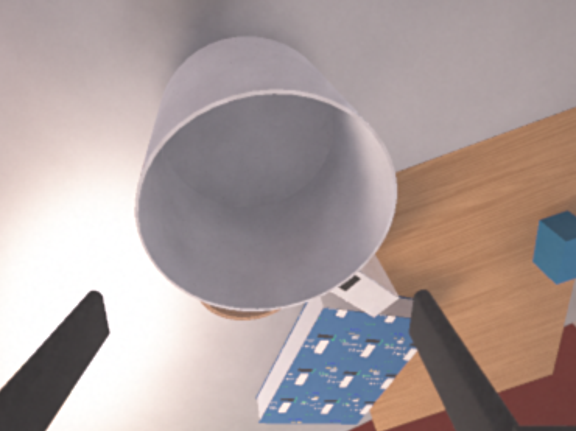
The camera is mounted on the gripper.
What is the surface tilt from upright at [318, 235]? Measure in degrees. 0°.
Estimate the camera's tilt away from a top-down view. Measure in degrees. 36°.
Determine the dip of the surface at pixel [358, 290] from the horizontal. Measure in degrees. 0°.
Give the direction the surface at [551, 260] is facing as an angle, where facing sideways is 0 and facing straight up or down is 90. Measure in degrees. 1°.
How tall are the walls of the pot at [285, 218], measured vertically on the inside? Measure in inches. 4.0 inches.
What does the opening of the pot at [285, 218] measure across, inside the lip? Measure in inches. 4.6 inches.
